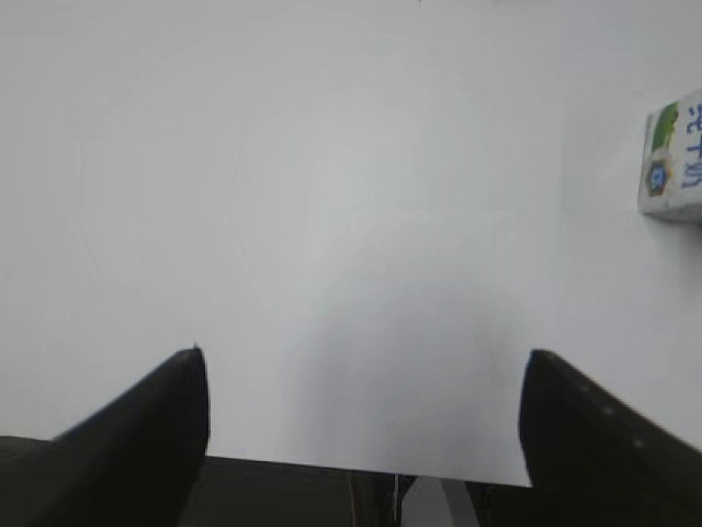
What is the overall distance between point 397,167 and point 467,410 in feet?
0.47

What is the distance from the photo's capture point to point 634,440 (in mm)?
81

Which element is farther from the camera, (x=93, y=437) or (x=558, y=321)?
(x=558, y=321)

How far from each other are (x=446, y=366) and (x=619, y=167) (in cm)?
15.0

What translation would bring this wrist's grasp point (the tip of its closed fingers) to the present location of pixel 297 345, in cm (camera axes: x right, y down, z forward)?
(-3.4, 2.2, 18.3)

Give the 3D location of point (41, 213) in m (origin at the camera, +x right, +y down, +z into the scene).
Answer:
(-0.181, -0.020, 0.314)

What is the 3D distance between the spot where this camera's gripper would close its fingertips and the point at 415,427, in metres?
0.19

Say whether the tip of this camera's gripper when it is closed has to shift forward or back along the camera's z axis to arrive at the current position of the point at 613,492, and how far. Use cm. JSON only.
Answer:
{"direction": "back", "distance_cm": 3.9}

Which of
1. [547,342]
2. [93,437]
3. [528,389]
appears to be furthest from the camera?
[547,342]

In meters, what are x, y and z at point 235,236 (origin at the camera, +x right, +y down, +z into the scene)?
(-0.069, -0.007, 0.311)

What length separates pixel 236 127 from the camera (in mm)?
319

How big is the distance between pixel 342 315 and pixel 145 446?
0.712ft

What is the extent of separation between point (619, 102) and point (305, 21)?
19.1 cm

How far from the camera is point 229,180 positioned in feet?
1.03

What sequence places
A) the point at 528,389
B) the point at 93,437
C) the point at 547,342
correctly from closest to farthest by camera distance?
1. the point at 93,437
2. the point at 528,389
3. the point at 547,342

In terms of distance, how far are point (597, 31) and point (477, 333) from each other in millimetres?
190

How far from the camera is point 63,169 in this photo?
31.8 centimetres

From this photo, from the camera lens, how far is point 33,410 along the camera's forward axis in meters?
0.30

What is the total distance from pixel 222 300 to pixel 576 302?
0.654 feet

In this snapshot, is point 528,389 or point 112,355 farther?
point 112,355

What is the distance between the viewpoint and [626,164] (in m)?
0.31

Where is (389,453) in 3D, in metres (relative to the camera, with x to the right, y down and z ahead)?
(0.019, 0.112, 0.295)

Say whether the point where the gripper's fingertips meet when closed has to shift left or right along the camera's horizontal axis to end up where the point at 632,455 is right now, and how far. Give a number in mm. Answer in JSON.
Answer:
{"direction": "right", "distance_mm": 38}

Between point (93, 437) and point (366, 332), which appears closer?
point (93, 437)

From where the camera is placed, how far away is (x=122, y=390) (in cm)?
30.1

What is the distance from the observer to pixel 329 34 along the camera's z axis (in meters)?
0.33

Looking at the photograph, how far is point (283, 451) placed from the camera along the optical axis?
296mm
